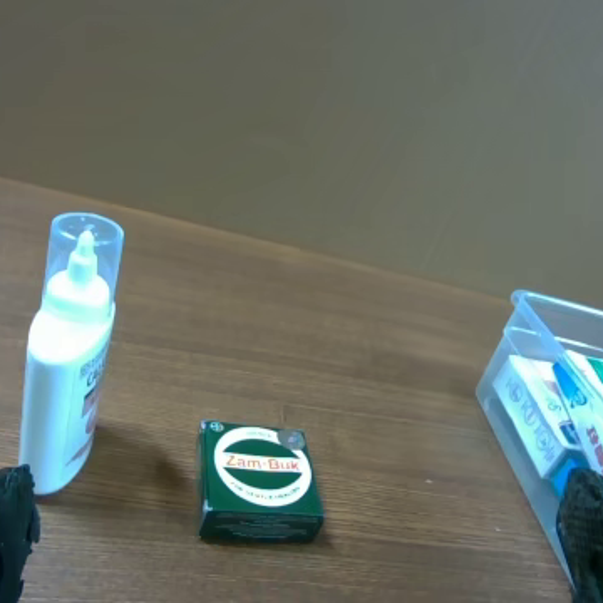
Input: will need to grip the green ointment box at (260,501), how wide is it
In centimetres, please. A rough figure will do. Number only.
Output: 6
